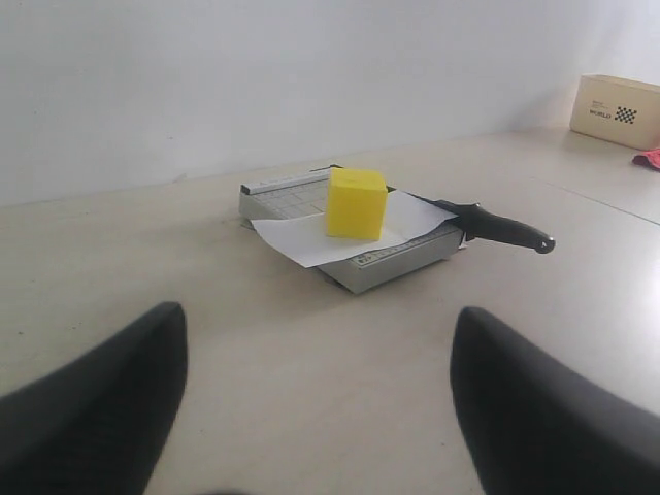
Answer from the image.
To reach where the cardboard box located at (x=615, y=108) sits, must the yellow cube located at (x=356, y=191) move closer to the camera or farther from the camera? Farther
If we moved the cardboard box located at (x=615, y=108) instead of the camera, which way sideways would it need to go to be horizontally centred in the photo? Left
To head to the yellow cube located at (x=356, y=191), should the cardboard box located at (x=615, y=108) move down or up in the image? Down
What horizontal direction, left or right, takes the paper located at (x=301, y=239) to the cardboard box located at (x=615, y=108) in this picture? Right
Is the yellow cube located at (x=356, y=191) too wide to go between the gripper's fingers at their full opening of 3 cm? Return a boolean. True
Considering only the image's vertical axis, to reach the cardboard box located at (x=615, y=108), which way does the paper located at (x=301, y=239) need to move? Up
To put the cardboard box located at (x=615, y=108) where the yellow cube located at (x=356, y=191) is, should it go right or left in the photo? Left
